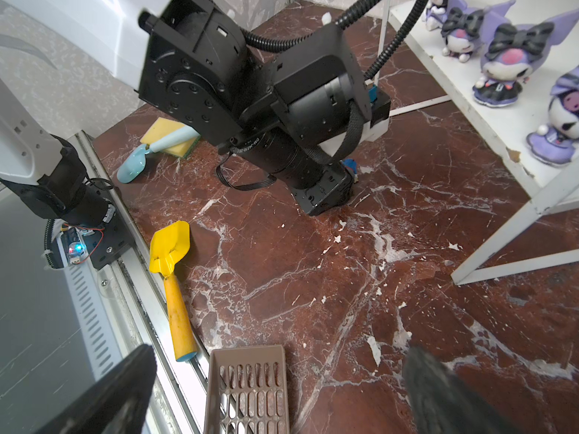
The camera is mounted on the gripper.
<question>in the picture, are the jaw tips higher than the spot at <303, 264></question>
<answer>Nope.</answer>
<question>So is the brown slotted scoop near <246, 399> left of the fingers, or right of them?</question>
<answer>left</answer>
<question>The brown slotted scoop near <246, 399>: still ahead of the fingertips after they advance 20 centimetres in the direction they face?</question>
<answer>Nope.</answer>
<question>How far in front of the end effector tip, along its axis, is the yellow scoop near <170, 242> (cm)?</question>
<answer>26.5</answer>
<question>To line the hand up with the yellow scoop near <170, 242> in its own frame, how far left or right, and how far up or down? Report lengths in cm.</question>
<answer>left by 15.8; down by 12.5</answer>
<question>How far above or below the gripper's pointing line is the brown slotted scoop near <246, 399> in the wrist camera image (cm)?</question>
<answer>down by 21.3</answer>
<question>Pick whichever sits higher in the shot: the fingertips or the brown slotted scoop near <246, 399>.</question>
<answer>The fingertips.</answer>
